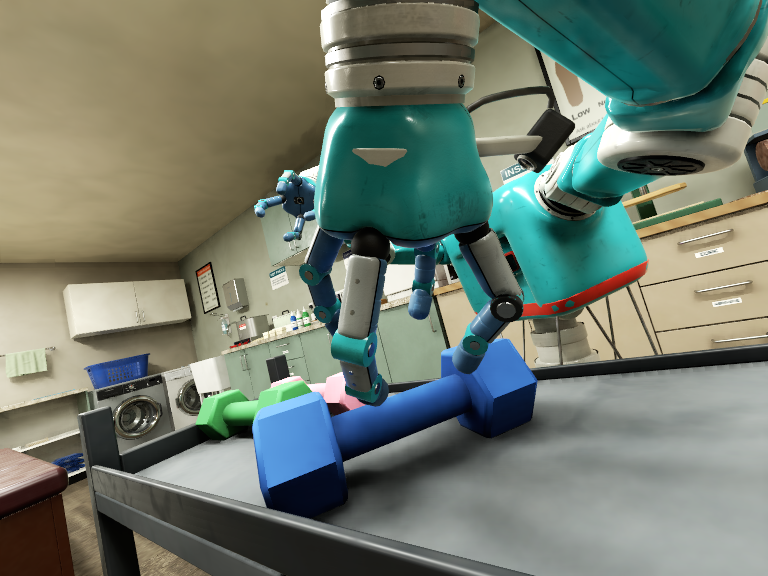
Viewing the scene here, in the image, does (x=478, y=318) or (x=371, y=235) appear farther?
(x=478, y=318)

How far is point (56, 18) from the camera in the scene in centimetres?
138.5

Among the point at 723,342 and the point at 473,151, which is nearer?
the point at 473,151

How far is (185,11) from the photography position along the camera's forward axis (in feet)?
4.883

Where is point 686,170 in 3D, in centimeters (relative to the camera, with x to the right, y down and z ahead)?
(25.1, -9.7, 26.2)

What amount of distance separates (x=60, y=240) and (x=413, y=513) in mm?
4659

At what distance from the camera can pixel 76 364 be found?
369.8 cm

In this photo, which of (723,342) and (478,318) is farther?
(723,342)

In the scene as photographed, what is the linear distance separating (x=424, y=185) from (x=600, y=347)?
5.278 ft

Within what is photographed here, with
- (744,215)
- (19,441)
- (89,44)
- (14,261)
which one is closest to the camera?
(744,215)

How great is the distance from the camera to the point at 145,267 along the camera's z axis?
4501 mm

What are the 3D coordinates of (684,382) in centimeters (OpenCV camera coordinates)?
(21.3, 6.7, 22.4)

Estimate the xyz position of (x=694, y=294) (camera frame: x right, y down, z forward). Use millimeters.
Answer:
(1181, 25, 1203)

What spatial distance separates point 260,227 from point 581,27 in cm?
378.5

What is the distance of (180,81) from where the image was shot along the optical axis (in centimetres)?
184.2

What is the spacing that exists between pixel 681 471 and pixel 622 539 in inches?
2.08

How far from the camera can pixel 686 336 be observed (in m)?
1.225

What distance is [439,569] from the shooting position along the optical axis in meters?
0.091

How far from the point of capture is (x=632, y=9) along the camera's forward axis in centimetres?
13.0

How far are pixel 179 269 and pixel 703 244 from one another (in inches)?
223.10

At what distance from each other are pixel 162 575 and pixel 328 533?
74.72 inches

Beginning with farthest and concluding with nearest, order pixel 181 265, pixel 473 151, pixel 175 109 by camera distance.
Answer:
pixel 181 265 → pixel 175 109 → pixel 473 151

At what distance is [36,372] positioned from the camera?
3439 millimetres
